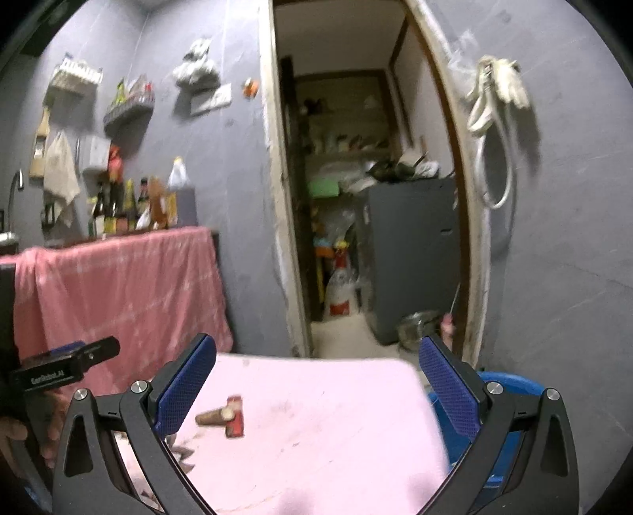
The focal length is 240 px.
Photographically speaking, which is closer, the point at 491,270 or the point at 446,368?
the point at 446,368

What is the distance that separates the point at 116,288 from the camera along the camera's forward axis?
33.5 centimetres

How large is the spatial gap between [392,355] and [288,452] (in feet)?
3.530

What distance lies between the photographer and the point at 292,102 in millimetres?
1467

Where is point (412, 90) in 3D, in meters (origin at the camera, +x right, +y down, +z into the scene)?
(0.718, -1.265, 1.335)

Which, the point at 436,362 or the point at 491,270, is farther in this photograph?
the point at 491,270

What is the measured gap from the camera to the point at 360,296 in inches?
69.11

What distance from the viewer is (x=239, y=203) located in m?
0.781

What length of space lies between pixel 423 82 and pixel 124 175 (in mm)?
1774

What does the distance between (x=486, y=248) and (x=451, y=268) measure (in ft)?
1.379

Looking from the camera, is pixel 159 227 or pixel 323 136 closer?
pixel 159 227

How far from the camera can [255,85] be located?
68.9cm

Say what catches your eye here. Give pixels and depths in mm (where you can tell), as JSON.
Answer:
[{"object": "small pink table", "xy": [336, 428], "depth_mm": 243}, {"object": "blue bin", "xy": [508, 446]}, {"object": "brown cork-like stub", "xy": [214, 416], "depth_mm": 249}, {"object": "open doorway", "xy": [368, 198], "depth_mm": 1109}, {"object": "red-and-white wrapper tube", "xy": [238, 419], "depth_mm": 255}]

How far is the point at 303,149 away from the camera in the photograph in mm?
1911

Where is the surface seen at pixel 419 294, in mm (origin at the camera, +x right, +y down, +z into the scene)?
(548, 157, 1170)

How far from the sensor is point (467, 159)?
0.699 metres

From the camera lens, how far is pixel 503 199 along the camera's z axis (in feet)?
2.007

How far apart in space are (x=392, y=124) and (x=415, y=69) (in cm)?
62.5
